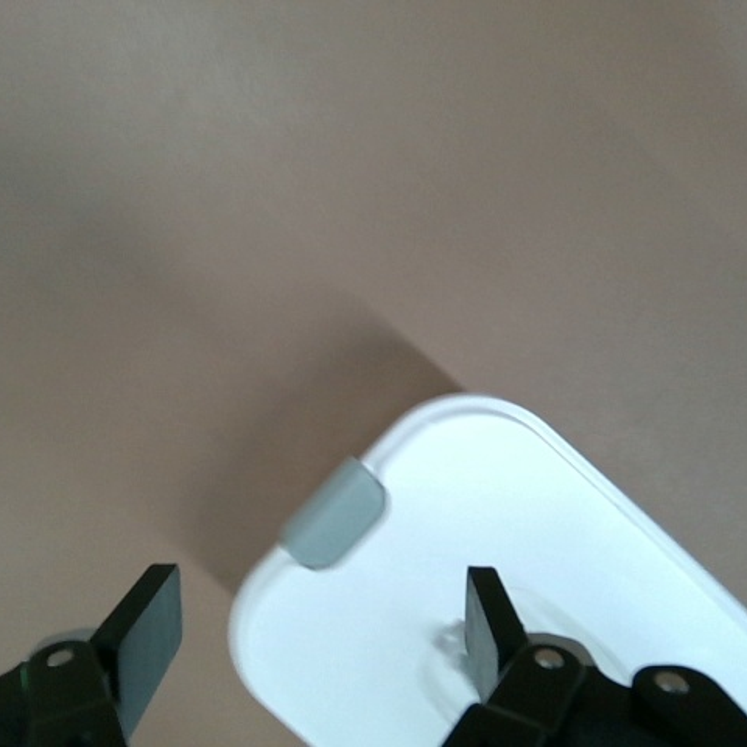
The arm brings its fingertips to the lid at (346, 631) by translating the gripper 0.002 m right, 0.100 m down and 0.179 m forward.
